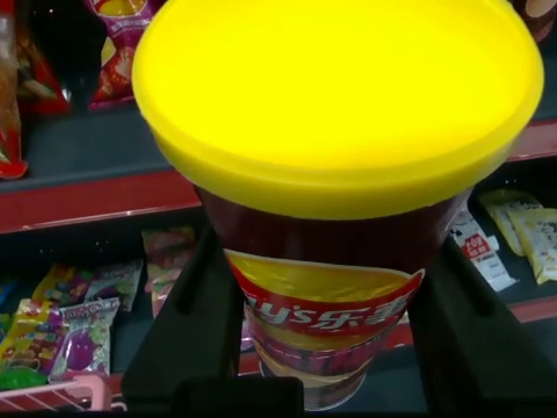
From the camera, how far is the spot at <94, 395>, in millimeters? 414 millimeters
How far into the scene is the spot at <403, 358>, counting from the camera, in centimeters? 102.4 centimeters
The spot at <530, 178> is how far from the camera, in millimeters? 898 millimeters
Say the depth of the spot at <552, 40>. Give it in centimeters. 55.1 centimeters
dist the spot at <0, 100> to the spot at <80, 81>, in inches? 6.0 inches
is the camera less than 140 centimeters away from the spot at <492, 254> yes
